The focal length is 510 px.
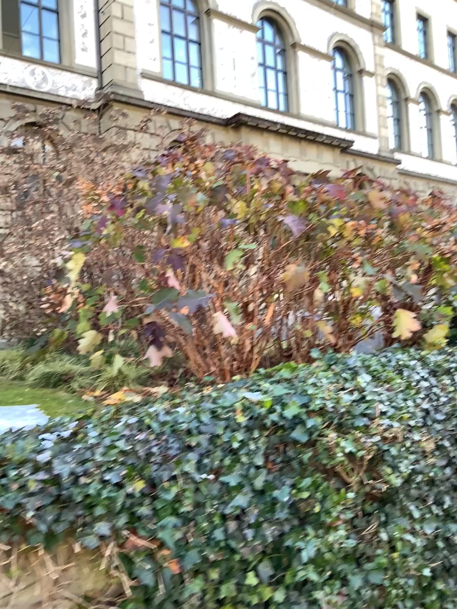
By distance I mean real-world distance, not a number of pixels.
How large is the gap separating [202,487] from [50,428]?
630 millimetres

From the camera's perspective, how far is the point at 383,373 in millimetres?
2705

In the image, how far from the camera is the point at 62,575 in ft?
5.53

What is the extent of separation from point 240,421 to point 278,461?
0.22 metres

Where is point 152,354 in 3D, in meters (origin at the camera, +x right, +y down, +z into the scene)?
(-0.42, 0.31, 2.81)

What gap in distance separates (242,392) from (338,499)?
0.61 metres

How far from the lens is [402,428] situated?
244 centimetres

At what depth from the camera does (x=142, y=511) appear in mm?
1728

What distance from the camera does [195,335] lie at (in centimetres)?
322

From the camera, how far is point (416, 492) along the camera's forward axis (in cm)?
240

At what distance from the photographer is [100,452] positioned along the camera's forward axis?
181 cm

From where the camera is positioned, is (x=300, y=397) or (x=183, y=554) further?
(x=300, y=397)

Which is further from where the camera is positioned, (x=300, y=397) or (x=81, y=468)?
(x=300, y=397)

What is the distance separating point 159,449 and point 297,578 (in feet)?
2.36

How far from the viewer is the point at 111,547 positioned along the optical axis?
171 cm

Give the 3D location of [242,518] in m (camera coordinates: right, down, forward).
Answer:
(0.06, 0.82, 1.87)

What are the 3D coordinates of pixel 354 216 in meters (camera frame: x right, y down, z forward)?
(0.94, -0.60, 3.73)

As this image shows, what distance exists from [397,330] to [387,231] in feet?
2.39

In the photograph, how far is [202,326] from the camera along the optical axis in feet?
10.7

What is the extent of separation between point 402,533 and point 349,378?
28.0 inches
